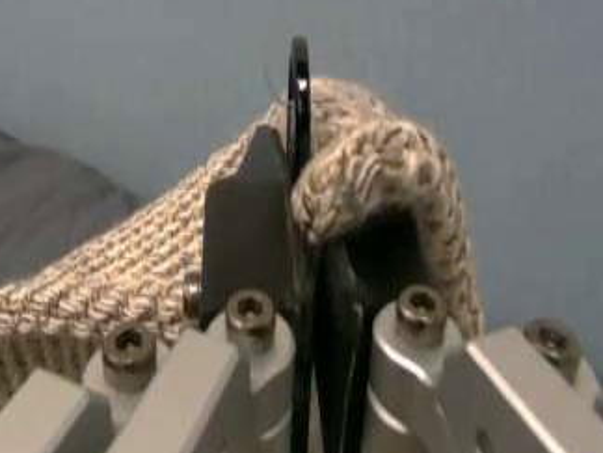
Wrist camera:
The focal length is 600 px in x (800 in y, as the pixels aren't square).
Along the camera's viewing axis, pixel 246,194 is 10 centimeters out.
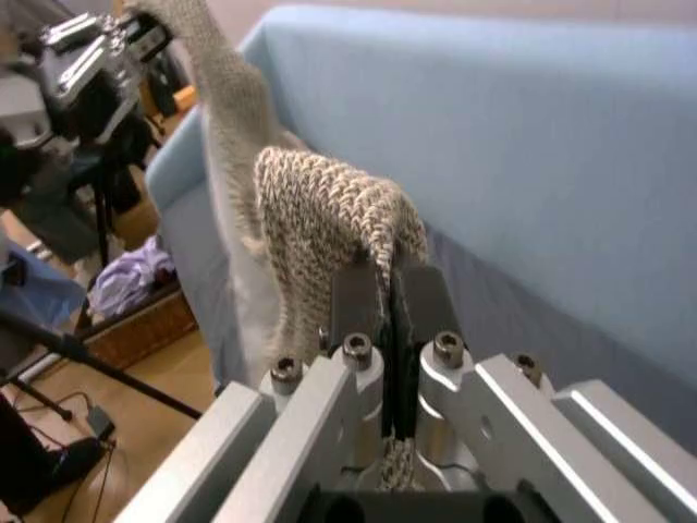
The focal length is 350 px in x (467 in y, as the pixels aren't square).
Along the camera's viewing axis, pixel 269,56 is 141 centimeters out.
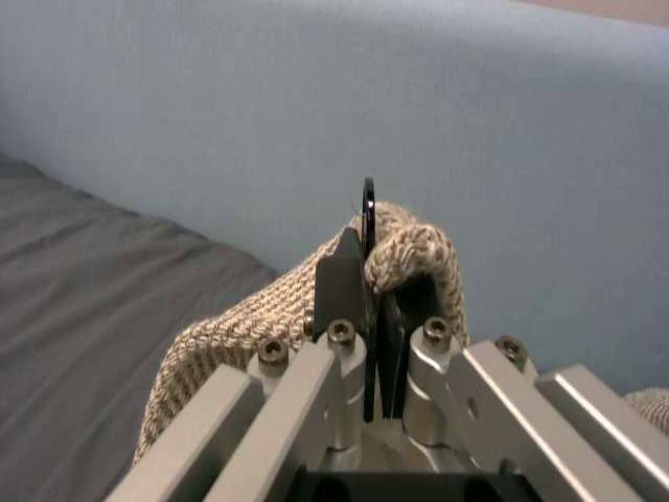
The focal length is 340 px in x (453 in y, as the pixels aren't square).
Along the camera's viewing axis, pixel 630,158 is 42 centimeters out.
